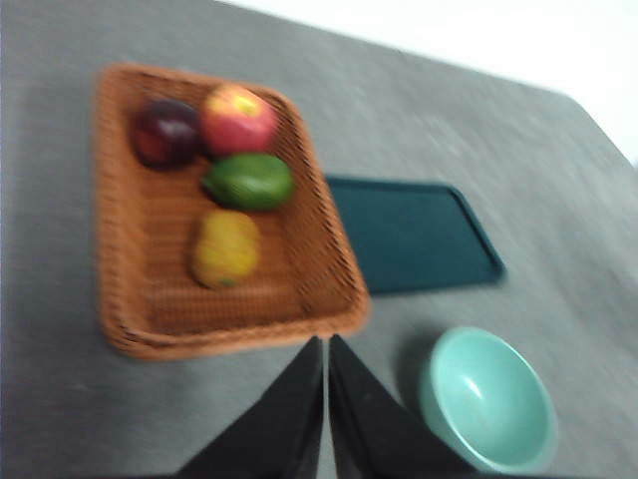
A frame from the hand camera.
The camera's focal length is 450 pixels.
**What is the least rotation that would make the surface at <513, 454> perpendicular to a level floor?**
27 deg

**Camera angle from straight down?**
45 deg

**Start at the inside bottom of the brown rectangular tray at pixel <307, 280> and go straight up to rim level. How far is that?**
0.053 m

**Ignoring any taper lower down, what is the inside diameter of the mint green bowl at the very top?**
0.109 m

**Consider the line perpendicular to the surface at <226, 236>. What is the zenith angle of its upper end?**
8 deg

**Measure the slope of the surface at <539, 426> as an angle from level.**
70 deg

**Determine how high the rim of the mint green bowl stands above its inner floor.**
0.054 m

